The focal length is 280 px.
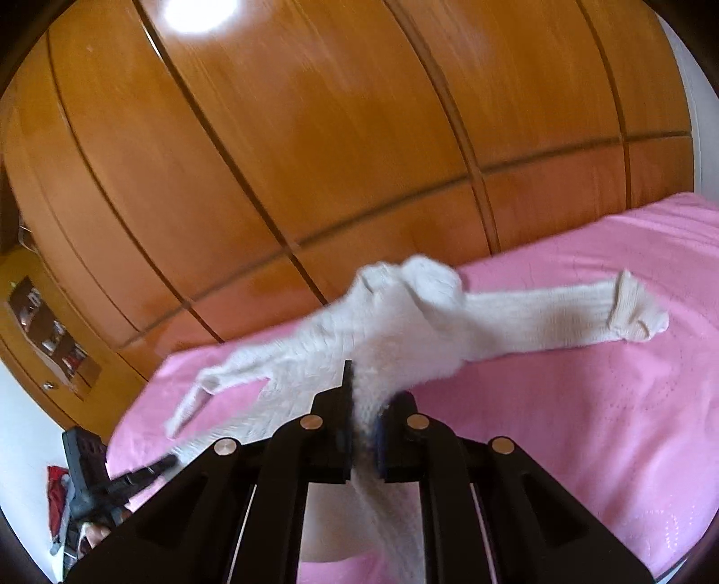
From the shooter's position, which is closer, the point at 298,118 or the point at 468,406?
the point at 468,406

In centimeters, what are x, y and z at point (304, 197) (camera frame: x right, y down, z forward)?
(-9.9, -18.2, 46.9)

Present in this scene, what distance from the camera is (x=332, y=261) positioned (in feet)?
1.799

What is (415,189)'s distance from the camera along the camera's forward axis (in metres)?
0.444

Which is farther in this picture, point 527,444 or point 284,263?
point 284,263

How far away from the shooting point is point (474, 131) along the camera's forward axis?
368 millimetres

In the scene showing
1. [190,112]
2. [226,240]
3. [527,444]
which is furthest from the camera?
[226,240]

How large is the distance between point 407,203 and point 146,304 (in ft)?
2.636

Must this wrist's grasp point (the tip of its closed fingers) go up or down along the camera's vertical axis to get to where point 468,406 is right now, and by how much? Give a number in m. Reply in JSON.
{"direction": "down", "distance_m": 0.089}

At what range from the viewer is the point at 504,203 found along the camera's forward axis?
43.7 centimetres

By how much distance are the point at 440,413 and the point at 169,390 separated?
2.622ft

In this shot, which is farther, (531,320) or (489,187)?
(489,187)

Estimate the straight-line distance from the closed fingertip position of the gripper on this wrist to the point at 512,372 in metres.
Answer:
0.256

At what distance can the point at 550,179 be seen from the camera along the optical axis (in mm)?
391

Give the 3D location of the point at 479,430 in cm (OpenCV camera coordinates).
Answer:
(13.2, 14.3, 25.9)

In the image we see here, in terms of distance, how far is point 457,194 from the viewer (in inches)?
17.32

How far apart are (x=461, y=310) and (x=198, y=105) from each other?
1.886ft

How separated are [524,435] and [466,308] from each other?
0.195 meters

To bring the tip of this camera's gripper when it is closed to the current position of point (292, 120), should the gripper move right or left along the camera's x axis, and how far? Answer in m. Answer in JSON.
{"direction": "left", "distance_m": 0.112}

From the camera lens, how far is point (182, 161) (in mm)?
420

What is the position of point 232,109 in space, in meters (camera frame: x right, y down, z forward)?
(-0.222, -0.332, 0.362)

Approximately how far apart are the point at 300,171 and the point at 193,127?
0.240 meters

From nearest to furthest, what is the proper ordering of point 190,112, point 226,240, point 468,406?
1. point 468,406
2. point 190,112
3. point 226,240

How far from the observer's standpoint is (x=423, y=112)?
359mm

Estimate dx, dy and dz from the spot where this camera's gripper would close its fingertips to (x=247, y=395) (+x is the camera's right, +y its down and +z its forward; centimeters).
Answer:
(-22.4, 15.4, 37.0)

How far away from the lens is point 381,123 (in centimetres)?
37.8

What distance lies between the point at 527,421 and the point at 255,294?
1.929 feet
